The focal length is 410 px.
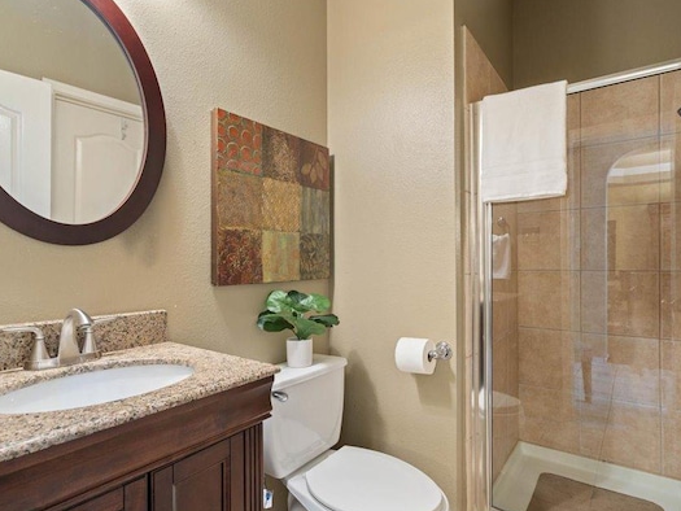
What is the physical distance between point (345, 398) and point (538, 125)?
1439 mm

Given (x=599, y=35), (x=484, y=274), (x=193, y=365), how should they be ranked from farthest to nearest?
(x=599, y=35) > (x=484, y=274) > (x=193, y=365)

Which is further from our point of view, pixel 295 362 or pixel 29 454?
pixel 295 362

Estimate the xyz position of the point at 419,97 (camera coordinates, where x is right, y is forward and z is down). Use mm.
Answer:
(337, 1718, -667)

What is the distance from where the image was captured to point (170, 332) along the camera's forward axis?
1.32 m

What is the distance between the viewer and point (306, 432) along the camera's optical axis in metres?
1.49

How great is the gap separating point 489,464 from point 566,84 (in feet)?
5.15

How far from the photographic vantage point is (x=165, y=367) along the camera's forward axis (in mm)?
1110

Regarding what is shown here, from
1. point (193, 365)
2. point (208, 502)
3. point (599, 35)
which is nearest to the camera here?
point (208, 502)

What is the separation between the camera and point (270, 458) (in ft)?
4.50

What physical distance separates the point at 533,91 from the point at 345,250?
1.02 meters

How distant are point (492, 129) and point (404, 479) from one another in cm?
138

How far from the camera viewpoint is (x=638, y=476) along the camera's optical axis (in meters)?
1.88

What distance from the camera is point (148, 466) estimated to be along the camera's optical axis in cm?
77

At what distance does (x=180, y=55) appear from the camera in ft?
4.51

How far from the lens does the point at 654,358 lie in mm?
1886

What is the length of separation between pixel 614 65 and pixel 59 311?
9.32 feet

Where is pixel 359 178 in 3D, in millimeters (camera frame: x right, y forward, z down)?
(93, 1893, -359)

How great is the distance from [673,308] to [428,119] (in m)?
1.44

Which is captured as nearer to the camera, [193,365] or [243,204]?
[193,365]

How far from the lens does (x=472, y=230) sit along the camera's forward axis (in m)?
1.70

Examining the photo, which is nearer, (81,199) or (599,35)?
(81,199)

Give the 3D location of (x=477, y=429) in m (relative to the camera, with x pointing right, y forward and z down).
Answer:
(0.58, 1.68, 0.74)
